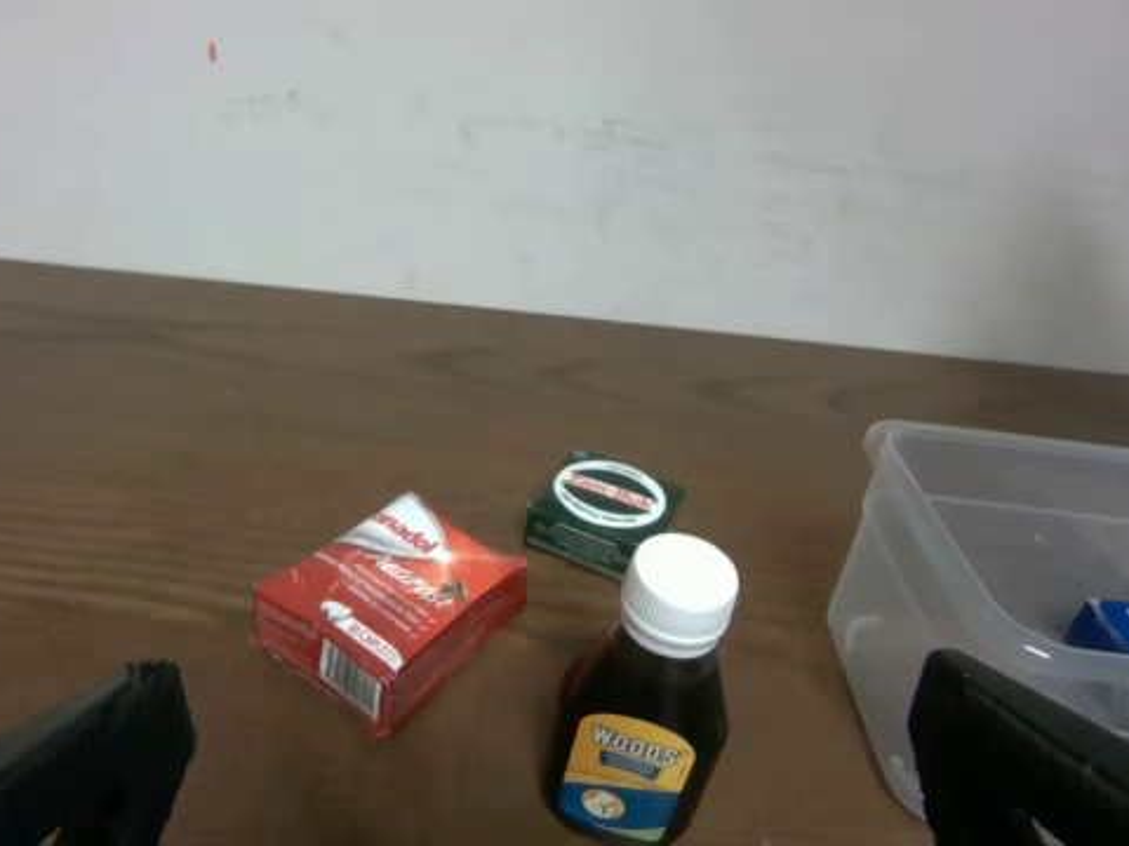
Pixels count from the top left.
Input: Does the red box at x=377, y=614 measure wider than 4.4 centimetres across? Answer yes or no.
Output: yes
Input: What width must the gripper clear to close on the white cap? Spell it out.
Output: three centimetres
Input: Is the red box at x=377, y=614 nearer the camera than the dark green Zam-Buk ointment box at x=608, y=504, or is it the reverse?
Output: the red box
